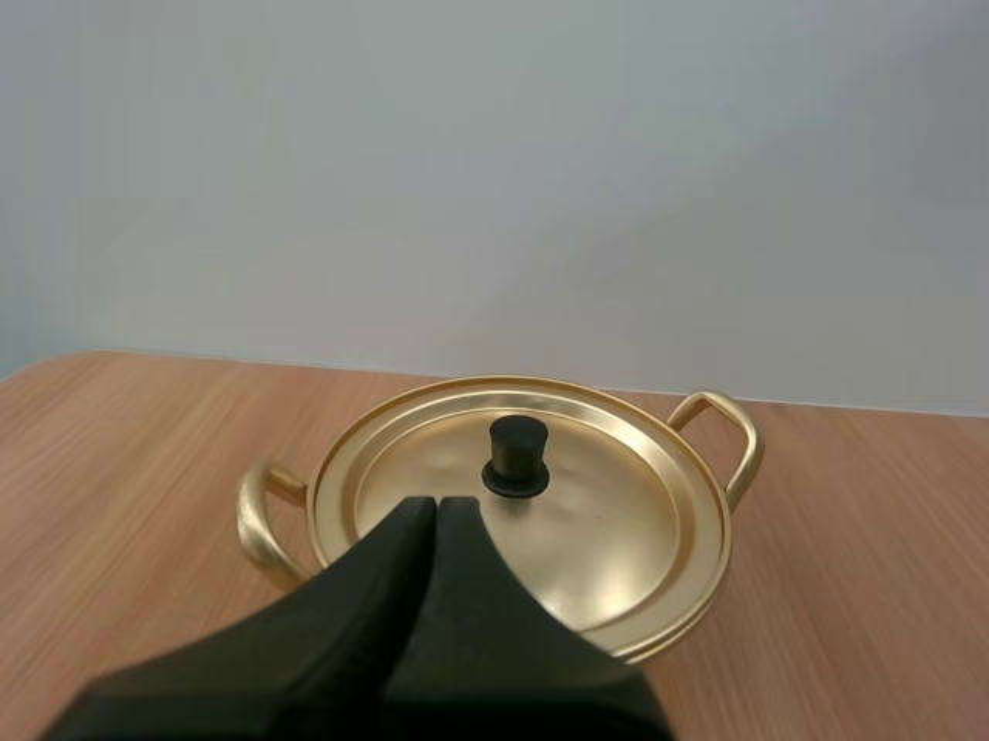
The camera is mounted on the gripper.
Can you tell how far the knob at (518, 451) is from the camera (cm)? about 21.2cm
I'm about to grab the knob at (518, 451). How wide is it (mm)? about 19mm
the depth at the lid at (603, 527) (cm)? about 20.8cm
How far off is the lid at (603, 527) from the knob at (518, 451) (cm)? about 3.9cm
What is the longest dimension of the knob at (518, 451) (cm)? about 3.0cm
